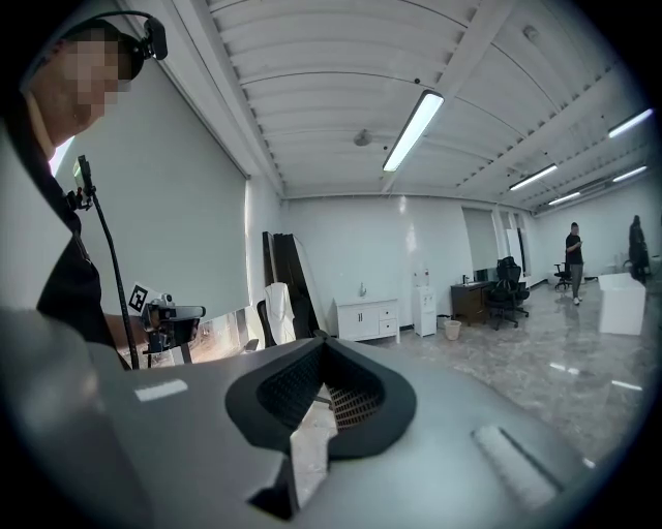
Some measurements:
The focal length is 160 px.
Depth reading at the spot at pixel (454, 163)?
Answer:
2.07 metres
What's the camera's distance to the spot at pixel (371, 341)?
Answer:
2.53 metres
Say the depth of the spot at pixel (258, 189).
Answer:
1.91 metres
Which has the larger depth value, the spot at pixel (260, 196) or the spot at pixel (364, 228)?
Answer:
the spot at pixel (364, 228)
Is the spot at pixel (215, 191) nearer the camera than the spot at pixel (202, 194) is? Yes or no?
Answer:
no
